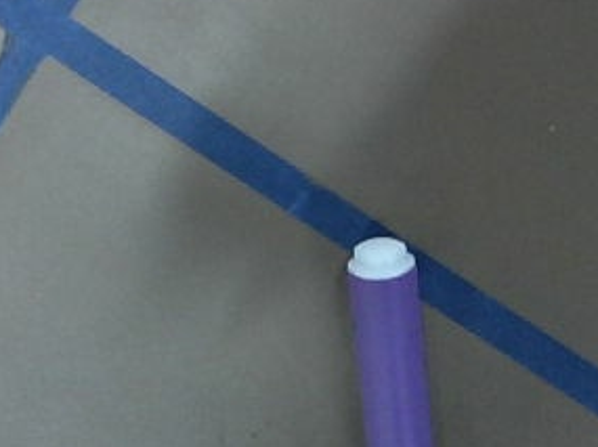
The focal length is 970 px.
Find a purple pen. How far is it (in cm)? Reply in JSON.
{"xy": [382, 273], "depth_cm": 21.5}
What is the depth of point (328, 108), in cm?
22.1
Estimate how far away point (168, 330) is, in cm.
23.1
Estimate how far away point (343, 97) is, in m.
0.22
